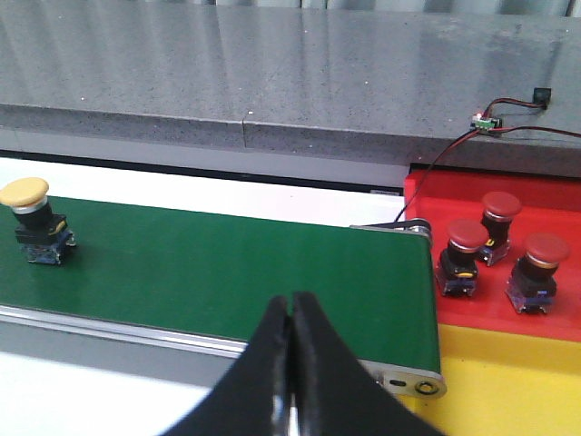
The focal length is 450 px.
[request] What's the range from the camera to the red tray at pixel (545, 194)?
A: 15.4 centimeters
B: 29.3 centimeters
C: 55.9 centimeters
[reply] C
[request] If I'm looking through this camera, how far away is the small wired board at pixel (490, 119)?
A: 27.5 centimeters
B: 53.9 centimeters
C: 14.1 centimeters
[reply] B
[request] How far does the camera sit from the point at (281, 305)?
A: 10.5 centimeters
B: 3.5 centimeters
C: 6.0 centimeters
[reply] A
